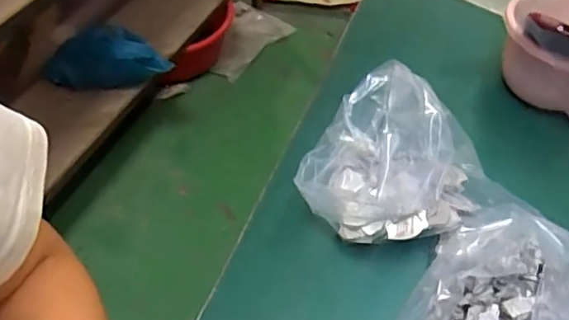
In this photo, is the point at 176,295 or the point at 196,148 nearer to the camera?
the point at 176,295

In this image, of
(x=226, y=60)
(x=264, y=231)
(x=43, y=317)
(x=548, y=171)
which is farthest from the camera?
(x=226, y=60)

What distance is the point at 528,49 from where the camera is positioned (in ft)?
1.870

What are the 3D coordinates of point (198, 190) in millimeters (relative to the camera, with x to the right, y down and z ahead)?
(-218, 78, 1399)

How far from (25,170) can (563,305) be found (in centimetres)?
37.1

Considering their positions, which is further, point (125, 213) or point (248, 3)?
point (248, 3)

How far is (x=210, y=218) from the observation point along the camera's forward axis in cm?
133.8

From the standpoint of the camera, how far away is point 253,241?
0.484m

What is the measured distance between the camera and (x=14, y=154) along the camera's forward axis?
0.312 m

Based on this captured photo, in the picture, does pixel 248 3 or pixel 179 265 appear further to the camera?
pixel 248 3

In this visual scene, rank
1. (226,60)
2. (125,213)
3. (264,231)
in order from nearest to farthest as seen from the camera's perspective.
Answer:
(264,231) → (125,213) → (226,60)

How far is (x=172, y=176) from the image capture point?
1.441 meters

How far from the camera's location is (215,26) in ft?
5.200

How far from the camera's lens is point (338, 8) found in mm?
1960

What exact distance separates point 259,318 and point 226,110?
3.898 ft

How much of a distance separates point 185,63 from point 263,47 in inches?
11.41

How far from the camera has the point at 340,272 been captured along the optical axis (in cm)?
48.0

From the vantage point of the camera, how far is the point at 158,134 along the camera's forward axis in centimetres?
153.8

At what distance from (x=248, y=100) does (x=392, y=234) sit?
119.2 centimetres

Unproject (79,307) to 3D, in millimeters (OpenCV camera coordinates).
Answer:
(-128, 92, 348)

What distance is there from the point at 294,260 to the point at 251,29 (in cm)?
151.2

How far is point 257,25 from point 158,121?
0.560m

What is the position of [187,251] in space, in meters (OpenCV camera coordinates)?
(-0.221, 0.208, 1.267)
